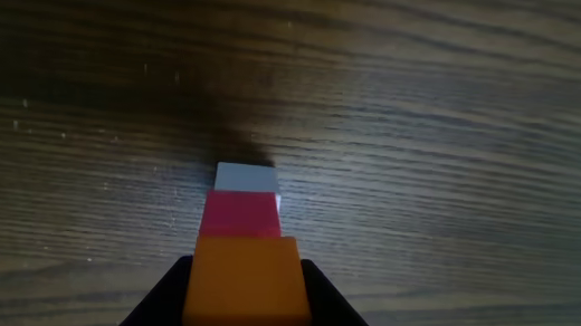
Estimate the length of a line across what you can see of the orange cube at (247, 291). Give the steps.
Actual size ≈ 2.4 cm
Opposite edges: (188, 291), (305, 291)
Size in pixels = 305 - 188 = 117 px
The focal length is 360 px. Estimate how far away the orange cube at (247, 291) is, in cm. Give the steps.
Distance from the camera = focal length * actual size / size in pixels = 360 * 2.4 / 117 = 7.4 cm
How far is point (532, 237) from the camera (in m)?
0.175
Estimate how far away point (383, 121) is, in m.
0.156
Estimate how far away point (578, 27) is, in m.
0.144
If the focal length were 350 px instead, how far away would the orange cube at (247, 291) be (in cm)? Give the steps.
Distance from the camera = focal length * actual size / size in pixels = 350 * 2.4 / 117 = 7.2 cm
